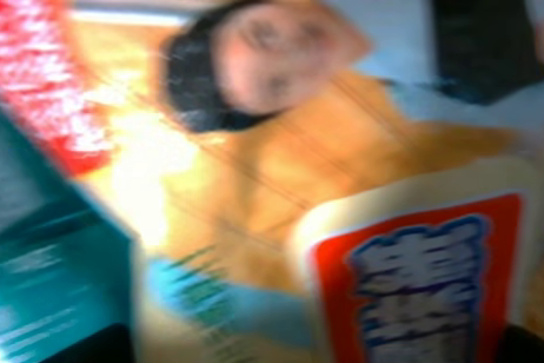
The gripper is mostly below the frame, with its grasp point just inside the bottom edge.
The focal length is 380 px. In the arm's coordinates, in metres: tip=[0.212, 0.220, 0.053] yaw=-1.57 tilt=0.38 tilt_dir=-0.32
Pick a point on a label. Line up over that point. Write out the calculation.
Label: pixel (416, 311)
Where the gripper would land: (308, 348)
Error right in the image: about 0.023 m
Error up in the image: about 0.013 m
Image right, in the arm's axes = (cos(yaw), sin(yaw)) = (cos(-1.57), sin(-1.57)) = (0.001, -1.000)
Image up, in the arm's axes = (-sin(yaw), cos(yaw)) = (1.000, 0.001)
Move = error right * image right + error up * image up = 0.023 * (0.001, -1.000) + 0.013 * (1.000, 0.001) = (0.013, -0.023) m
Target = tip + move = (0.212, 0.220) + (0.013, -0.023) = (0.225, 0.197) m
Distance to move = sqrt(0.013^2 + (-0.023)^2) = 0.026 m
Already lined up (within 0.02 m)? 0.026 >= 0.02, so no
